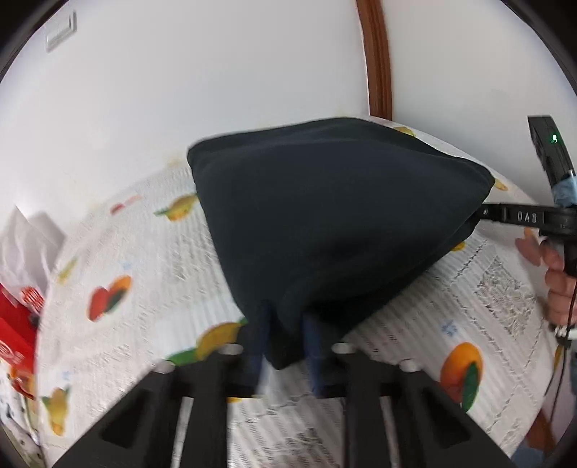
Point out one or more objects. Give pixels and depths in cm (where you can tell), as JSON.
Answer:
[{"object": "folded dark navy garment", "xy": [325, 223], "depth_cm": 14.0}, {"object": "brown wooden post", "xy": [379, 61]}]

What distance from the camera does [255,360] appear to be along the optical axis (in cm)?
7.3

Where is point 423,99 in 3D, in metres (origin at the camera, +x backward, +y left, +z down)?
(-0.418, -0.393, -0.420)

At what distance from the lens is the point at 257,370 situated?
7.0 centimetres

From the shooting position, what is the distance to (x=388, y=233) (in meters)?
0.129

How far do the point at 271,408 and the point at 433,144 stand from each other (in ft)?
1.742

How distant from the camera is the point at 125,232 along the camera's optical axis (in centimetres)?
28.5

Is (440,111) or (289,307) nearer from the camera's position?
(289,307)

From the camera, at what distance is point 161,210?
30.5 cm

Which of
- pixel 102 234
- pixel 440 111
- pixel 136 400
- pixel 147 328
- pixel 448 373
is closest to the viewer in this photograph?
pixel 136 400

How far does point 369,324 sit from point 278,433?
0.333 feet

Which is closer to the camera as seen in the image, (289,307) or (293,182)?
(289,307)

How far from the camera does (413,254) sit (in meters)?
0.126

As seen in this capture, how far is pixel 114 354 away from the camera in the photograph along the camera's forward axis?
0.147 m

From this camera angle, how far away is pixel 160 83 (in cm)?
32.1

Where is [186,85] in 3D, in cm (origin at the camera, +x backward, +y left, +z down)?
(-35.4, 21.6, -36.2)

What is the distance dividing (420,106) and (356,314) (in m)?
0.644

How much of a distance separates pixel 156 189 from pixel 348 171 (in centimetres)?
36.3
